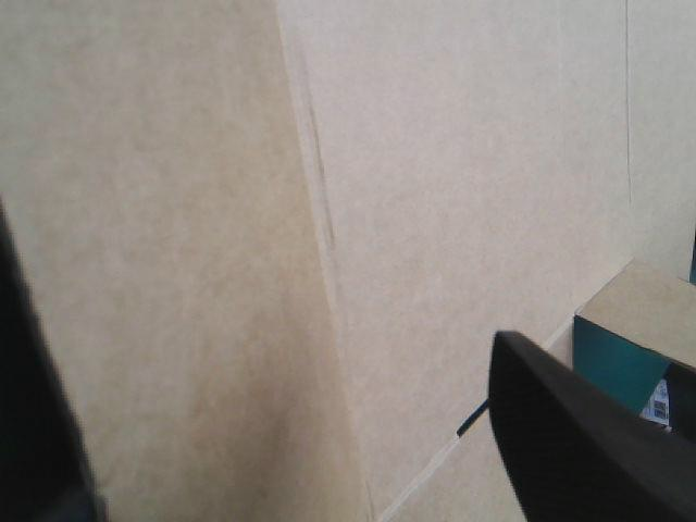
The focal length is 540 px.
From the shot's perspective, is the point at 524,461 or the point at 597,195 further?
the point at 597,195

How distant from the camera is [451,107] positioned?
8.92 inches

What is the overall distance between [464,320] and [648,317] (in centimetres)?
18.1

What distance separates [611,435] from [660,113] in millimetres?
415

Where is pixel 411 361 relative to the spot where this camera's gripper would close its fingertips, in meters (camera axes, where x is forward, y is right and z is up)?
(0.100, 0.026, -0.021)

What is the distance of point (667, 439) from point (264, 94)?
125 millimetres

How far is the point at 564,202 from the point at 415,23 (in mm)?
159

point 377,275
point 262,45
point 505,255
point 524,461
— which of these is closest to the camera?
point 524,461

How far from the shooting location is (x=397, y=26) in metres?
0.199

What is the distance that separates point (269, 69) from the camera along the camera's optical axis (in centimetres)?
15.4

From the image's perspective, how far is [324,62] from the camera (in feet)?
0.574

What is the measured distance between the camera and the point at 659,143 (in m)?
0.420

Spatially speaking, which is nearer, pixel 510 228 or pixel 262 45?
pixel 262 45

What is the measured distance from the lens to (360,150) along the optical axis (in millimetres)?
190

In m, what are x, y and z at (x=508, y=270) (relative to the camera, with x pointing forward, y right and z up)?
(0.272, 0.083, -0.018)

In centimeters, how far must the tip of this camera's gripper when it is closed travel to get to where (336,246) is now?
7.1

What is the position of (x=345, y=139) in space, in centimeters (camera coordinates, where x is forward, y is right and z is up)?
(18.4, 0.1, 3.3)

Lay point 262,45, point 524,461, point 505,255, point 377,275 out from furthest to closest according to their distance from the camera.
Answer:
point 505,255 > point 377,275 > point 262,45 > point 524,461

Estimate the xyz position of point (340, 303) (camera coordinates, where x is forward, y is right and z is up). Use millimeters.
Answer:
(188, -1, -24)

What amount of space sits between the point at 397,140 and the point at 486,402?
0.143m

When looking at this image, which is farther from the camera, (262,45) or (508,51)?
(508,51)

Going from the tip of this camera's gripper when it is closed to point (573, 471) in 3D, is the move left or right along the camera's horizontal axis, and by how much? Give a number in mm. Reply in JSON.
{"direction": "right", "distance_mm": 33}

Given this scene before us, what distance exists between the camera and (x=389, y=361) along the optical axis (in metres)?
0.211

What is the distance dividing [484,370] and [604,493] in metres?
0.195

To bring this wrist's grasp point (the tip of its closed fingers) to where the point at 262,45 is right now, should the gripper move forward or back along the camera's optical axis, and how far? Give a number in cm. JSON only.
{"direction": "forward", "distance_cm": 3.2}

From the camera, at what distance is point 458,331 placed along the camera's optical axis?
24.4 centimetres

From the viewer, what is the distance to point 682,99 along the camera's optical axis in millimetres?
452
